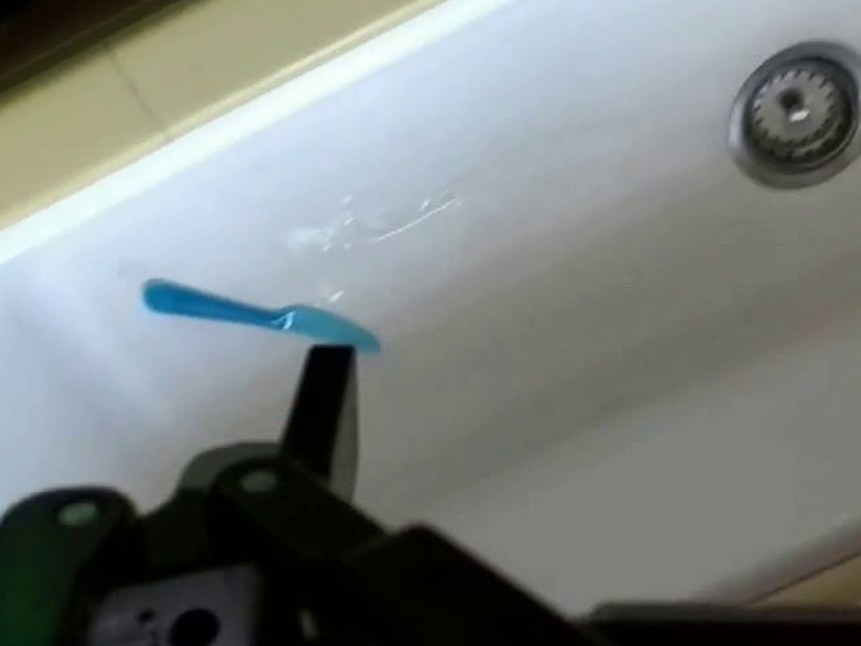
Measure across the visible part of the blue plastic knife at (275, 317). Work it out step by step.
Actual span ~ 17.0 cm
Endpoints: (141, 292), (376, 337)
Span in the image = sqrt((376 - 141)**2 + (337 - 292)**2) = 239 px
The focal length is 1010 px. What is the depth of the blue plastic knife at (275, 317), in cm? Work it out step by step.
Depth = focal length * actual span / span in the image = 1010 * 17.0 / 239 = 71.8 cm
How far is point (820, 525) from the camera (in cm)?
88.3
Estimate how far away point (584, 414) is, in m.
0.808
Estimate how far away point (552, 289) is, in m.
0.750
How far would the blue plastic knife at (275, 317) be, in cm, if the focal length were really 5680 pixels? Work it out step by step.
Depth = focal length * actual span / span in the image = 5680 * 17.0 / 239 = 404.0 cm
